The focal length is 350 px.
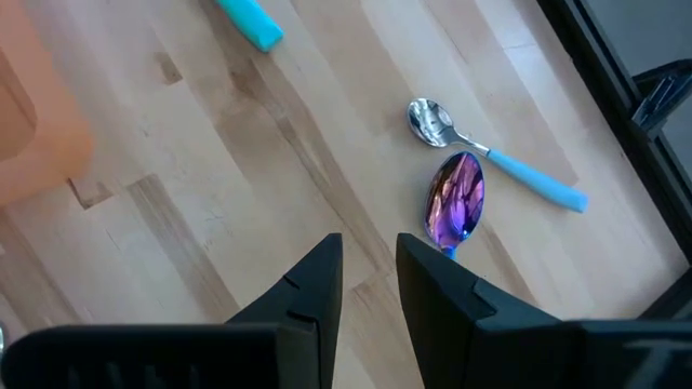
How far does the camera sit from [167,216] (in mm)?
213

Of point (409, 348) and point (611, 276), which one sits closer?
point (409, 348)

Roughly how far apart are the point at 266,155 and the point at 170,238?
7.8 cm

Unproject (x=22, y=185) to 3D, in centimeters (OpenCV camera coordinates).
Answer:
(-16.4, -0.4, 17.7)

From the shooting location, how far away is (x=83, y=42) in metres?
0.212

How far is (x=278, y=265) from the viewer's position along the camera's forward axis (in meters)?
0.224

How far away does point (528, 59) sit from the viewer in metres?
0.281

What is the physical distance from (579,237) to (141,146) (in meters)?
0.322

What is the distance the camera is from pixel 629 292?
281mm

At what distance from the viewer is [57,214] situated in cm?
20.1

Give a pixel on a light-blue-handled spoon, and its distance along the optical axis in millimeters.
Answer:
(492, 151), 257 millimeters

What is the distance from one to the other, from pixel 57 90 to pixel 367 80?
0.192m

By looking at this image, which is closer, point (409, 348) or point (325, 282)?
point (325, 282)

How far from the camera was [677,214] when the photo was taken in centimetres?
28.8

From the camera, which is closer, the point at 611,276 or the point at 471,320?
the point at 471,320

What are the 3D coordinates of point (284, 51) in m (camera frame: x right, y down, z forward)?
(-0.041, -0.096, 0.239)

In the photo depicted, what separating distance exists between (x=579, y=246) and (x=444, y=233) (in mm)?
121

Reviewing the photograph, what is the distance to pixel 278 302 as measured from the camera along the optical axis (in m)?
0.065
